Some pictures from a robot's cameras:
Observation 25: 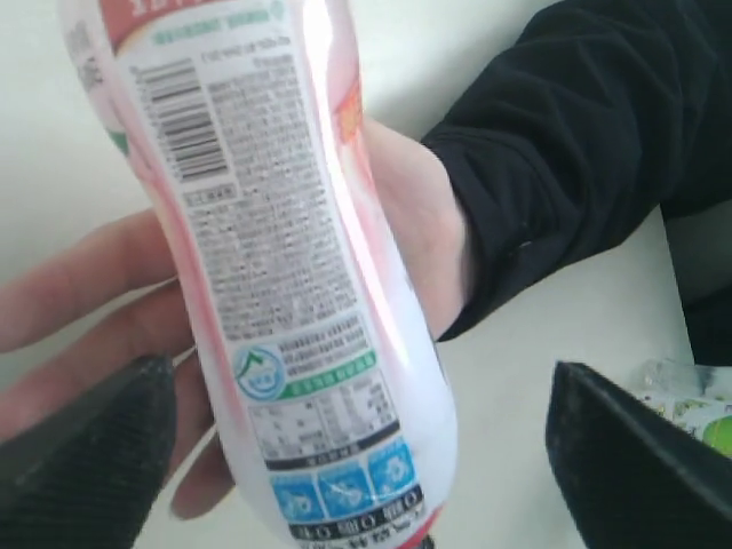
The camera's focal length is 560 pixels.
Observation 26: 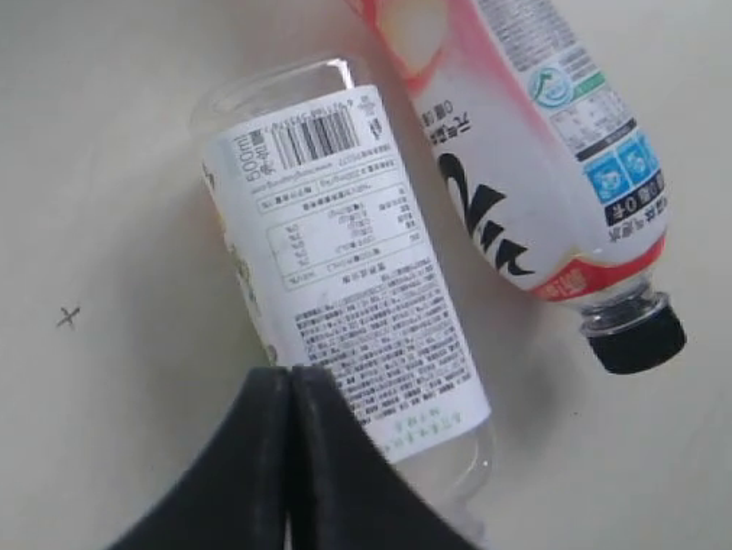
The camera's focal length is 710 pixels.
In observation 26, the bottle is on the right.
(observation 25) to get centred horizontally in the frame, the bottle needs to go right.
